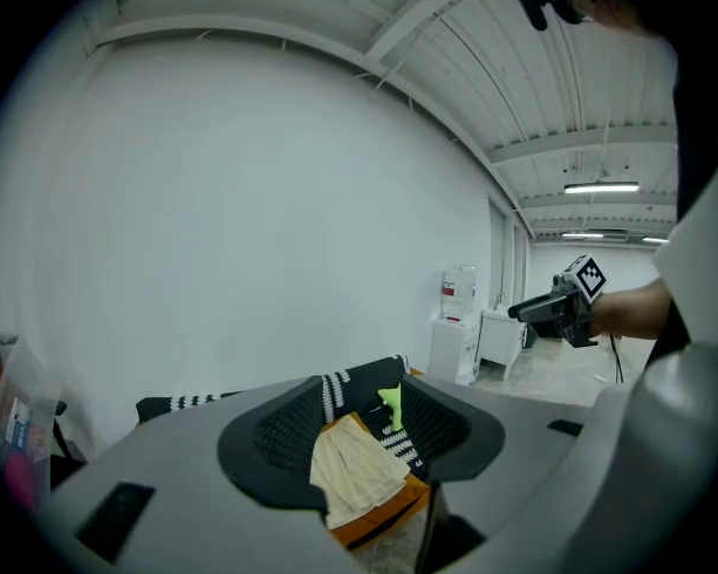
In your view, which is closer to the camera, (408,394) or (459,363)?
(408,394)

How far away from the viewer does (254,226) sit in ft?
2.344

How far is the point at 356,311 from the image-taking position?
3.344 feet

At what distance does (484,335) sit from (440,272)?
132.3cm

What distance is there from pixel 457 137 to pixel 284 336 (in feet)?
8.683

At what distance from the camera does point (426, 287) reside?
1358mm

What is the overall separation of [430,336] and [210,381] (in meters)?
1.533

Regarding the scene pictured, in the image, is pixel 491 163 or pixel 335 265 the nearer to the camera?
pixel 335 265

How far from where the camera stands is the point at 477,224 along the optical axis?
6.193ft

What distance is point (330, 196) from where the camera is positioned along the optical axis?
89.9 centimetres

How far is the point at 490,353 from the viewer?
6.308 ft

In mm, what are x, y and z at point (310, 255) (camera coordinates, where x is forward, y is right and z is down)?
(864, -241, -156)

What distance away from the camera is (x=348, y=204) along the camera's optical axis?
95.9cm

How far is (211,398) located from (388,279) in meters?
1.165

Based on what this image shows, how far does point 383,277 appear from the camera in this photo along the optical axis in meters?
1.113

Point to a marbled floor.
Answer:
[572, 367]

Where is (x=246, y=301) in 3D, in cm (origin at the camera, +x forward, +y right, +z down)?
(71.3, -50.2, 6.5)

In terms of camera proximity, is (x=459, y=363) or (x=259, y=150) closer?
(x=259, y=150)
